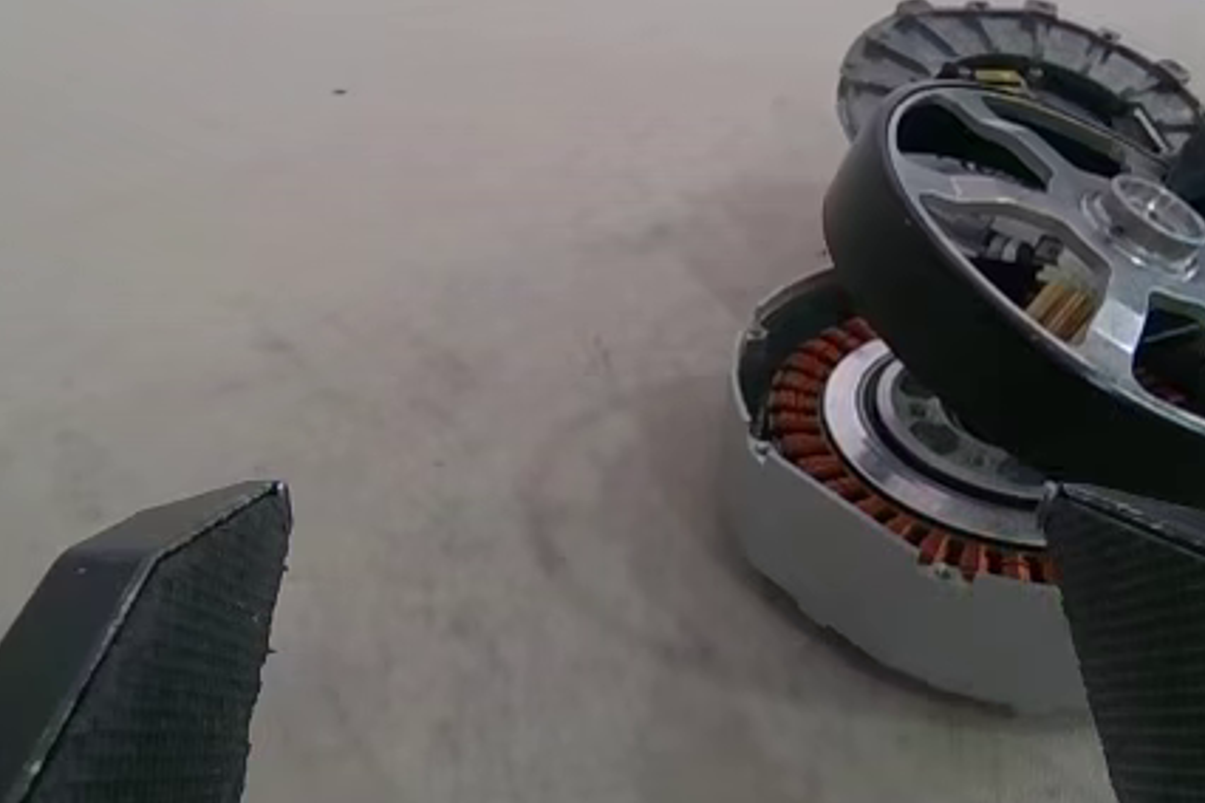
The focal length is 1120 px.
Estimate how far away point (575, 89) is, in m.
0.313
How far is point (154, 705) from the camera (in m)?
0.072
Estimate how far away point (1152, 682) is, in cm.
8.3
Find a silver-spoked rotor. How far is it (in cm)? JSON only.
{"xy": [1104, 309], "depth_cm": 12.1}
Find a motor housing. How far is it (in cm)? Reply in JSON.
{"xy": [906, 490], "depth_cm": 14.9}
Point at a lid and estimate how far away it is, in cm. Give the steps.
Pixel: (1019, 52)
Opposite edges: (840, 64), (1187, 83)
Apparent span = √((1187 − 840)² + (83 − 64)²) = 348 px
Actual span ≈ 6.8 cm
Distance = focal length × actual span ÷ apparent span = 1120 × 6.8 ÷ 348 = 21.9 cm
